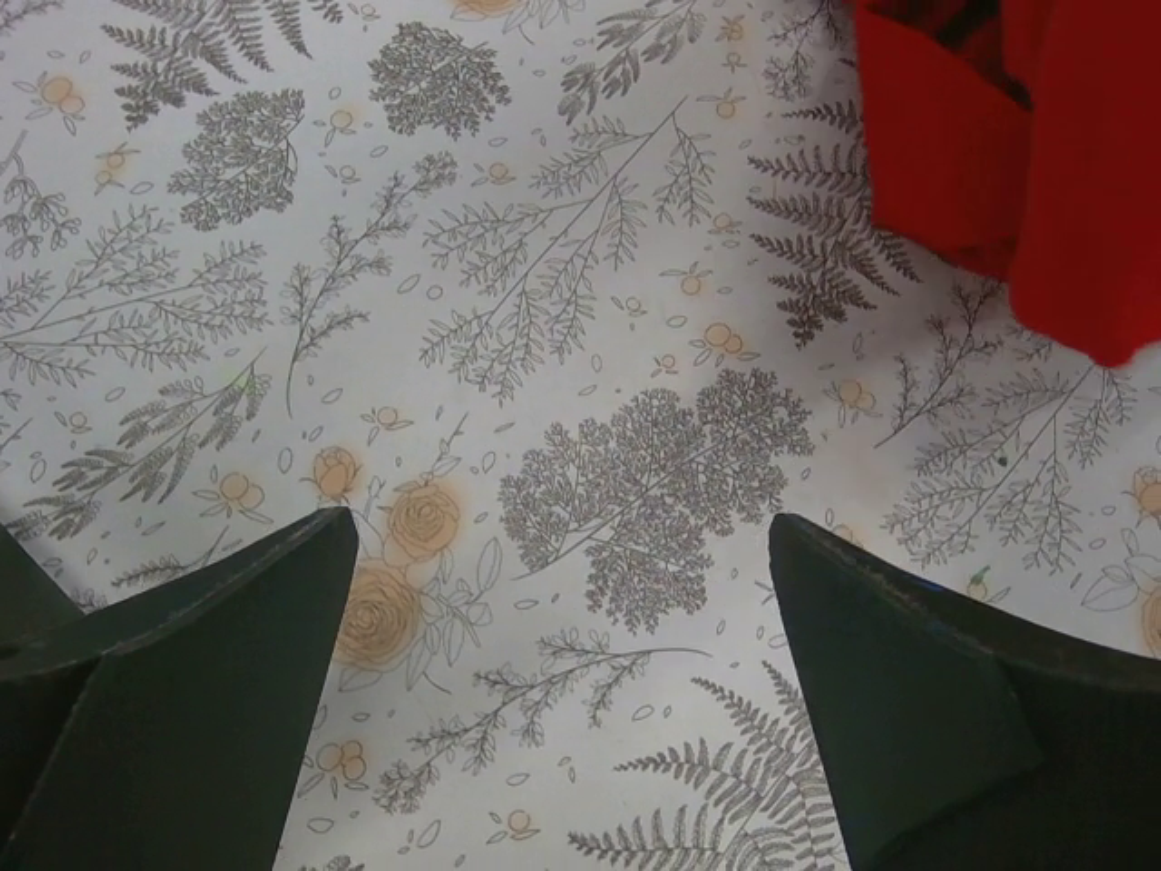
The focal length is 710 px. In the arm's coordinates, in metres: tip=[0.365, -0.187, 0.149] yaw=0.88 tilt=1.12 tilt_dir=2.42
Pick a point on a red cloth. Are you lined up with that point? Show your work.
Red cloth: at (1042, 191)
Where the gripper would land if lowered straight down: (540, 570)
Gap right in the image ≈ 0.134 m
Gap up in the image ≈ 0.098 m
Image right, in the arm's axes = (cos(yaw), sin(yaw)) = (cos(0.88), sin(0.88)) = (0.637, 0.771)
Image up, in the arm's axes = (-sin(yaw), cos(yaw)) = (-0.771, 0.637)
Move = gap right × image right + gap up × image up = 0.134 × (0.637, 0.771) + 0.098 × (-0.771, 0.637) = (0.010, 0.166) m
New position = tip + move = (0.365, -0.187) + (0.010, 0.166) = (0.375, -0.021) m
Length of the move = √(0.010² + 0.166²) = 0.166 m
Lined up (within 0.02 m)? 0.166 ≥ 0.02, so no
